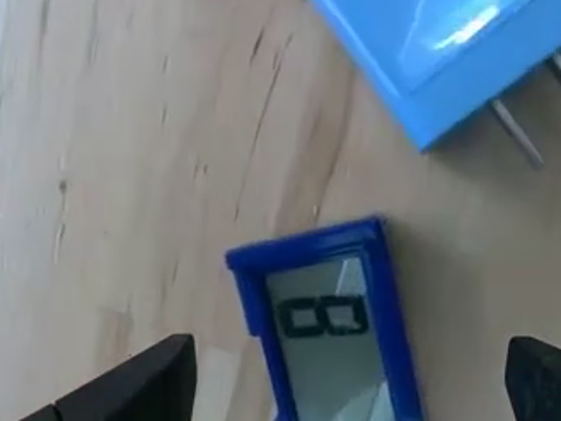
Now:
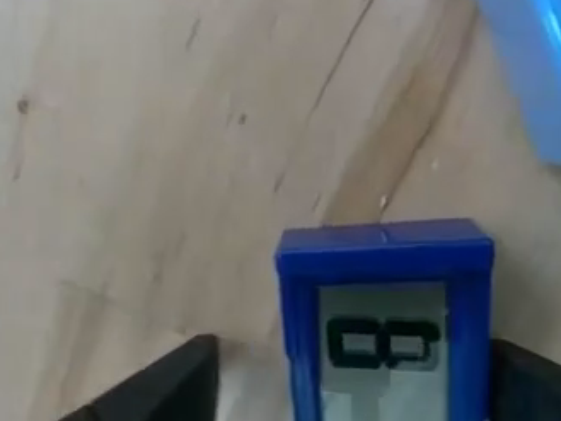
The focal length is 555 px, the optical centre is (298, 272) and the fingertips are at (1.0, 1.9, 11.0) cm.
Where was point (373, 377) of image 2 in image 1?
[321, 344]
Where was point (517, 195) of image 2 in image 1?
[415, 187]
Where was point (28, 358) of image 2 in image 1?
[82, 370]
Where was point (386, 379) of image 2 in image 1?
[331, 344]
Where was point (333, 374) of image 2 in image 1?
[290, 345]
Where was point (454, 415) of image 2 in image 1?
[388, 369]
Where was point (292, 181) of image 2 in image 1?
[245, 209]
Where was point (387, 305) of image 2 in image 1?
[320, 285]
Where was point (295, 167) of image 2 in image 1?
[246, 198]
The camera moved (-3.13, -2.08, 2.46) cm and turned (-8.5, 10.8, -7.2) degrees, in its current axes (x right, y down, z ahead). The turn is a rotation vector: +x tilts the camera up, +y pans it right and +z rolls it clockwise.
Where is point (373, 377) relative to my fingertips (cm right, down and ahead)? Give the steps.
Match in image 1: (321, 344)
Lens distortion: small
Corrected for the turn = (321, 344) rotated by (8.5, -10.8, 7.2) degrees = (212, 257)
Disparity in x = 212 − 373 = -161 px
Pixels from centre = 212 − 298 = -86 px
Depth = (focal length × move right − pixels from centre × move ahead) ÷ disparity = (555 × (-3.13) − (-86) × 2.46) ÷ (-161) = (-1737.15 − (-211.56)) ÷ (-161) = -1525.59 ÷ (-161) = 9.5 cm
Right of the camera = (x − centre x) × depth ÷ focal length = (373 − 298) × 9.5 ÷ 555 = 1.3 cm
Down from the camera = (y − centre y) × depth ÷ focal length = (377 − 272) × 9.5 ÷ 555 = 1.8 cm
From the fingertips = (right, down, depth) − fingertips = (1.3, 1.8, 9.5) − (1.0, 1.9, 11.0) = (0.3, -0.1, -1.5) cm
Between the fingers? yes
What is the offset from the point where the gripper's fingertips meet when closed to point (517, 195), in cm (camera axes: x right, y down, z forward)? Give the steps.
Match in image 1: (415, 187)
Lens distortion: small
Corrected for the turn = (415, 187) rotated by (8.5, -10.8, 7.2) degrees = (326, 112)
Disparity in x = 326 − 517 = -191 px
Pixels from centre = 326 − 298 = 28 px
Depth = (focal length × move right − pixels from centre × move ahead) ÷ disparity = (555 × (-3.13) − 28 × 2.46) ÷ (-191) = (-1737.15 − 68.88) ÷ (-191) = -1806.03 ÷ (-191) = 9.5 cm
Right of the camera = (x − centre x) × depth ÷ focal length = (517 − 298) × 9.5 ÷ 555 = 3.7 cm
Down from the camera = (y − centre y) × depth ÷ focal length = (195 − 272) × 9.5 ÷ 555 = -1.3 cm
From the fingertips = (right, down, depth) − fingertips = (3.7, -1.3, 9.5) − (1.0, 1.9, 11.0) = (2.7, -3.2, -1.5) cm
Between the fingers? no
